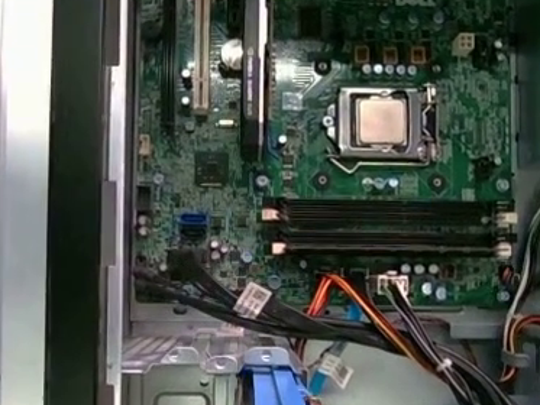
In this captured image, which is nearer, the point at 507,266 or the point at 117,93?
the point at 117,93

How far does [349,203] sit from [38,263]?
0.683 feet

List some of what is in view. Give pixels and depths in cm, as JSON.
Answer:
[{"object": "green motherboard", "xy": [348, 126], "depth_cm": 37.5}]

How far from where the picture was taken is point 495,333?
37.1cm

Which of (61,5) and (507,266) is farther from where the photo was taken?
(507,266)

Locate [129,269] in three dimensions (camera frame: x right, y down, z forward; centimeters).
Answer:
(-8.6, 4.1, 34.4)

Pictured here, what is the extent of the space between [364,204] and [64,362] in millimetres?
223

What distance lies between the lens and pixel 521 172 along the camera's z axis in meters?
0.393

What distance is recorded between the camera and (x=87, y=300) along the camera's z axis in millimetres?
202

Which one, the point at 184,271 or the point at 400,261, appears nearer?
the point at 184,271

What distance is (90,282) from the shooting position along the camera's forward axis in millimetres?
203

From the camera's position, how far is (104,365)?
0.672 ft

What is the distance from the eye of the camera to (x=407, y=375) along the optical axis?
0.378 metres

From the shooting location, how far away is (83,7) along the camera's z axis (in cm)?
21.7

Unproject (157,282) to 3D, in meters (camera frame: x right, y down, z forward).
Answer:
(-0.064, 0.046, 0.321)

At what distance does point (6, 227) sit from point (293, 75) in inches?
8.43

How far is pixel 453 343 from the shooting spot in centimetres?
37.6

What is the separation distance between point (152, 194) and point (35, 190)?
0.086 metres
